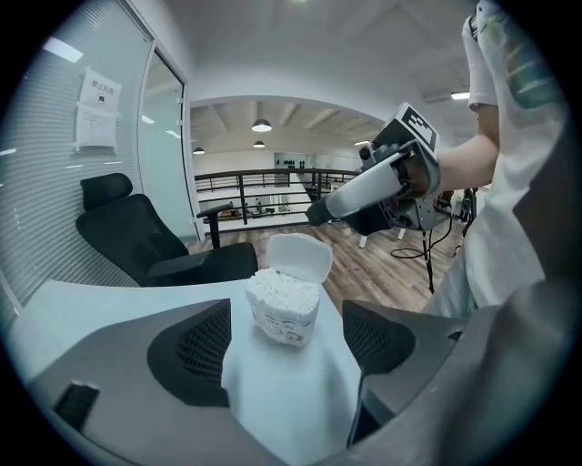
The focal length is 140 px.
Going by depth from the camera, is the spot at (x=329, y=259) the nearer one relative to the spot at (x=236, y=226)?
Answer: Yes.
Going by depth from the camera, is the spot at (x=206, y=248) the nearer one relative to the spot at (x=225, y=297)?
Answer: No.
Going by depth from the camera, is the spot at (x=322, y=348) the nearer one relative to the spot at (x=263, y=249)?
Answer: Yes.
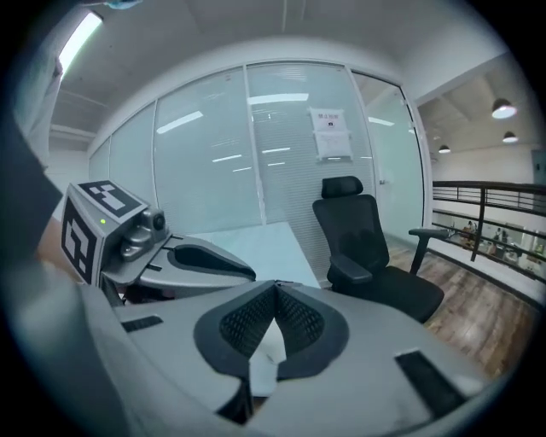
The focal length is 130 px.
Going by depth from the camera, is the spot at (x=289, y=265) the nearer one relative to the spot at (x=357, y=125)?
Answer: Yes.
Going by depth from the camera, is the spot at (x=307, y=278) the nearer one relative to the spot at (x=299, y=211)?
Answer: Yes.
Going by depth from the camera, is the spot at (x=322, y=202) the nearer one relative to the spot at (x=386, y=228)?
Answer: Yes.
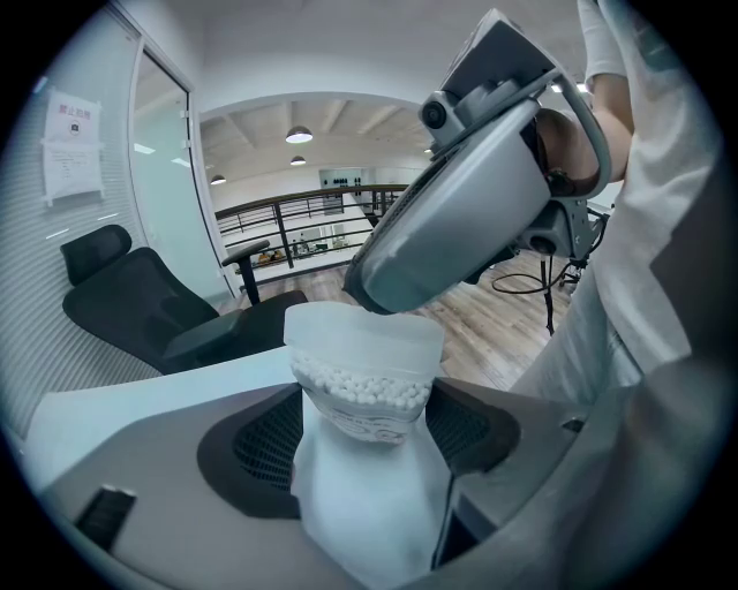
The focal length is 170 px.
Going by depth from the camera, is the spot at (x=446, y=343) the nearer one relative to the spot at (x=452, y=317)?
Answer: Yes.
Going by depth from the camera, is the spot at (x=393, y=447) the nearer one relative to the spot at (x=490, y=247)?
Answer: No.
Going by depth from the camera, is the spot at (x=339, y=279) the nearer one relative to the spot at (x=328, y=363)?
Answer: No.
